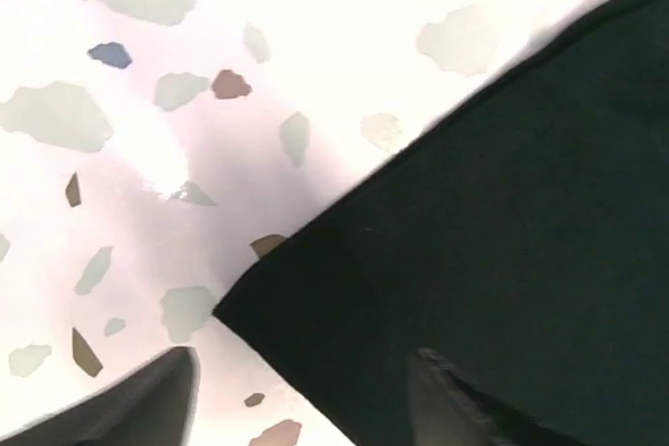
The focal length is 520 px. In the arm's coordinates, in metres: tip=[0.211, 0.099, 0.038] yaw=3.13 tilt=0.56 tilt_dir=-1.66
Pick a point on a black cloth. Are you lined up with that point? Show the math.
Black cloth: pixel (551, 242)
Where the gripper would land: (299, 322)
Gap right in the image: about 0.085 m
Gap up in the image: about 0.027 m
Image right, in the arm's axes = (cos(yaw), sin(yaw)) = (cos(3.13), sin(3.13)) = (-1.000, 0.012)
Image up, in the arm's axes = (-sin(yaw), cos(yaw)) = (-0.012, -1.000)
Move = gap right * image right + gap up * image up = 0.085 * (-1.000, 0.012) + 0.027 * (-0.012, -1.000) = (-0.085, -0.026) m
Target = tip + move = (0.211, 0.099) + (-0.085, -0.026) = (0.126, 0.073) m
Length of the move = sqrt((-0.085)^2 + (-0.026)^2) = 0.089 m
Lined up (within 0.02 m)? 0.089 >= 0.02, so no
